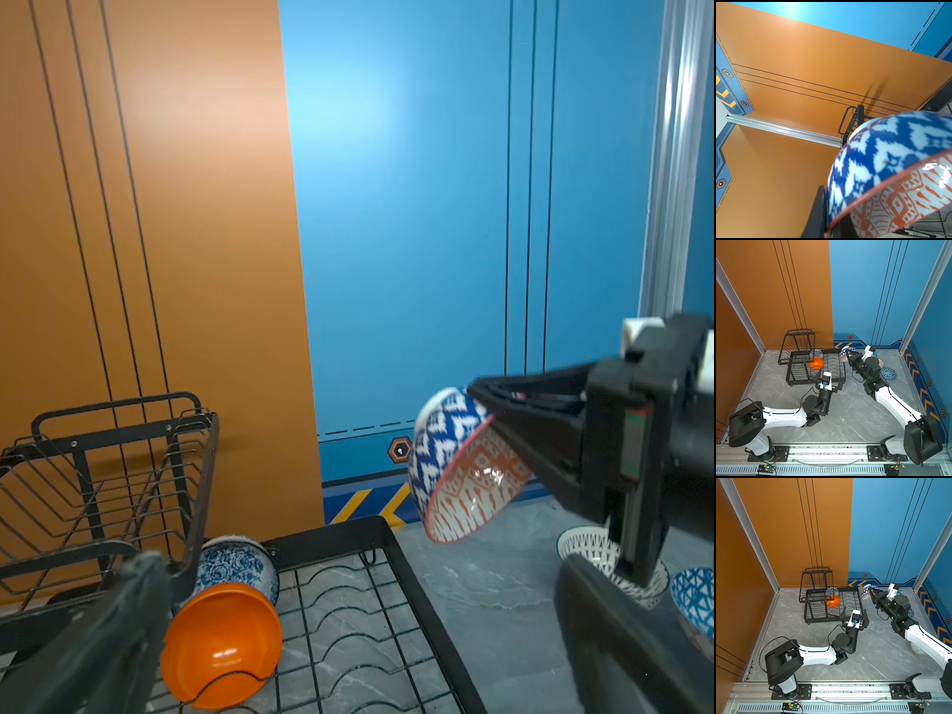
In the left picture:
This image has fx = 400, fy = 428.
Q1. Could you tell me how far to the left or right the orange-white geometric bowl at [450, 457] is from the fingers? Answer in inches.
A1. Right by 2.0 inches

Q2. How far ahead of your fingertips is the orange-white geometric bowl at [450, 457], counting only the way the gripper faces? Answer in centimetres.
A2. Around 11.2 centimetres

